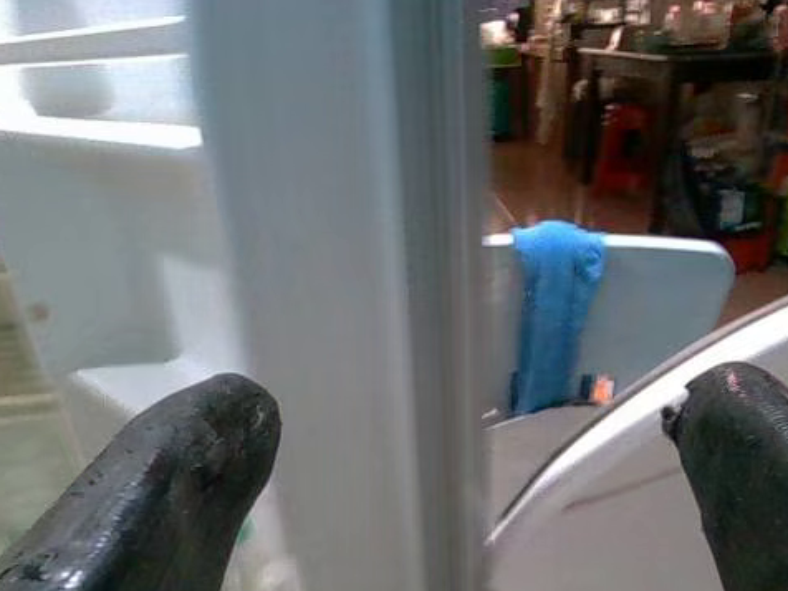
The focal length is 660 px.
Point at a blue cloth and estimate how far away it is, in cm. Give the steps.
Position in the image: (563, 257)
Edges: (559, 221), (559, 403)
Size in the image = 403 − 221 = 182 px
Physical size ≈ 24.1 cm
Depth = focal length × physical size / size in the image = 660 × 24.1 / 182 = 87.4 cm
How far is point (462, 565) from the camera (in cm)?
40.3
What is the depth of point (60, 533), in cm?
6.2
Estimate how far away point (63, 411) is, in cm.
60.2
